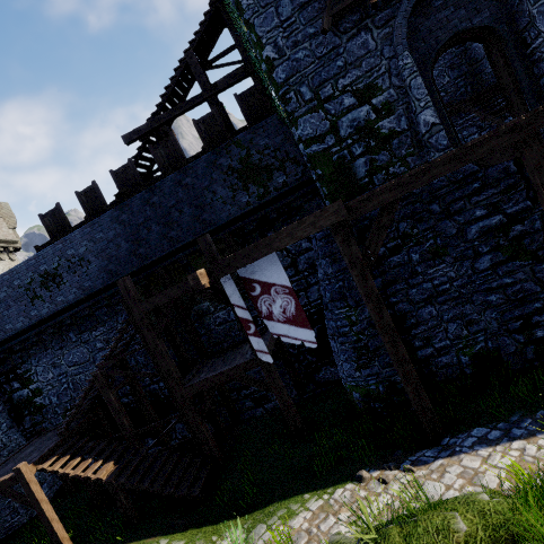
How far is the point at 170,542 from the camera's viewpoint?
355 inches

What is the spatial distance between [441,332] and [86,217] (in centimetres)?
1426

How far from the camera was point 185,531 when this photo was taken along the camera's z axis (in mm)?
9286

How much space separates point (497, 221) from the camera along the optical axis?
32.7 ft

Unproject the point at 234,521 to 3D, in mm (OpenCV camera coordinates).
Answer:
(-987, 6404, 8893)

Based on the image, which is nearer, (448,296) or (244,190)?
(448,296)

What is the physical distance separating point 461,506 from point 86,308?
14657 mm

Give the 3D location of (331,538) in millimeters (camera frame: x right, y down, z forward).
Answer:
(928, 4259, 5640)

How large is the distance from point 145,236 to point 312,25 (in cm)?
899

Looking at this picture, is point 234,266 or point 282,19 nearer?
point 234,266

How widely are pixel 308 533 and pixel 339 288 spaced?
604 centimetres

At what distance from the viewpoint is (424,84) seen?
11.1m

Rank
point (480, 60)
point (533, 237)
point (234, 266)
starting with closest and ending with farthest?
point (234, 266) < point (533, 237) < point (480, 60)

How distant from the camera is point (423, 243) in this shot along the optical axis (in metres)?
10.4

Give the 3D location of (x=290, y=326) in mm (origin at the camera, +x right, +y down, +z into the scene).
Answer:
(448, 1431, 9338)

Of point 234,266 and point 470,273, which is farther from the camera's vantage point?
point 470,273

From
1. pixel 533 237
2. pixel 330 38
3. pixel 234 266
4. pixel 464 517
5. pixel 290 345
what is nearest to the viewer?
pixel 464 517

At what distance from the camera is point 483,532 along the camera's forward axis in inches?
162

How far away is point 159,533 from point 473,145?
12315 millimetres

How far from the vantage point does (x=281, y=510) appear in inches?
327

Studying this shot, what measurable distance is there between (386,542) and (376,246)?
5721mm

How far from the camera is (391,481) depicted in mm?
7734

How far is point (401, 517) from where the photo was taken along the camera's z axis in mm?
4645
